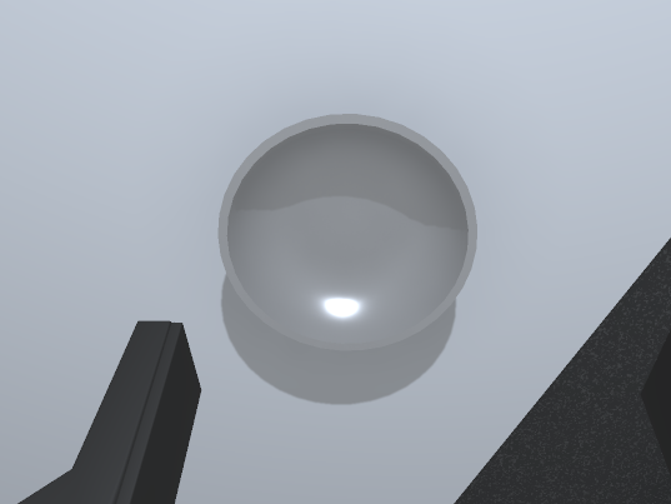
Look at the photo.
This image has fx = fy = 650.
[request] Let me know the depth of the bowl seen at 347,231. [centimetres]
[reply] about 23 centimeters
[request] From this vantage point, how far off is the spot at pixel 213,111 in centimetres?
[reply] about 22 centimeters
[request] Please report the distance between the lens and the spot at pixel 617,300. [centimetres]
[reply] about 25 centimeters
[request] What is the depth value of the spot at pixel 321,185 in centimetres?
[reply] about 23 centimeters
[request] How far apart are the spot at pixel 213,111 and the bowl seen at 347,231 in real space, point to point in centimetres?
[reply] about 6 centimeters
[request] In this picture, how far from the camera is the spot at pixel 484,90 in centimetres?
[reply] about 21 centimeters
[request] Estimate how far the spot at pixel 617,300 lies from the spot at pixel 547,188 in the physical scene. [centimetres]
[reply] about 6 centimeters
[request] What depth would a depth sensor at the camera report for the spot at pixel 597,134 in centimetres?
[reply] about 22 centimeters
